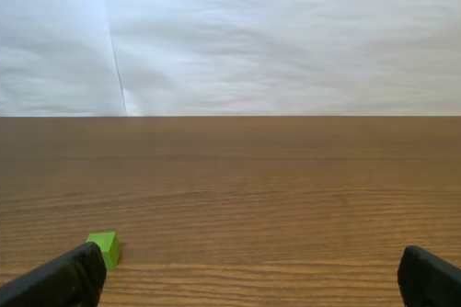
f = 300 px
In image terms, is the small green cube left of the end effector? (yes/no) yes
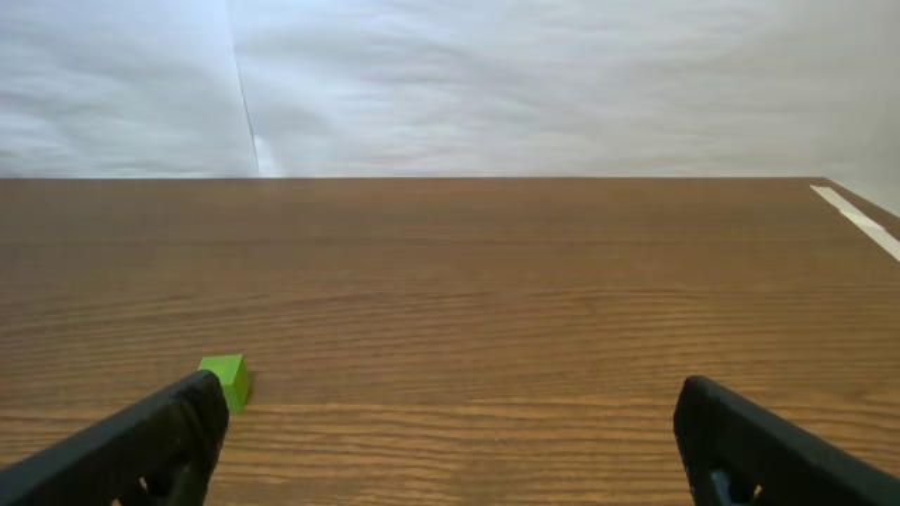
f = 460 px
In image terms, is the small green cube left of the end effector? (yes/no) yes
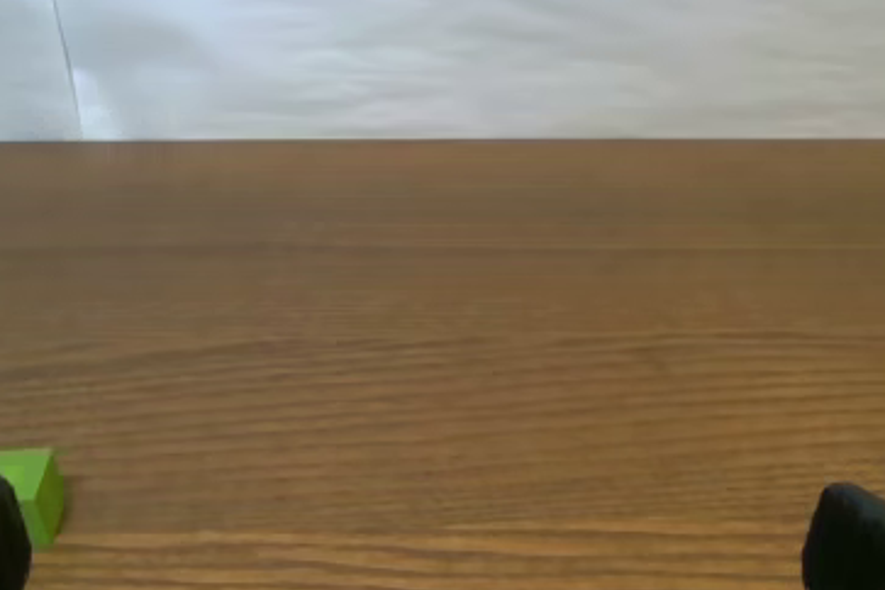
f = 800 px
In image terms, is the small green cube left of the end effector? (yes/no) yes
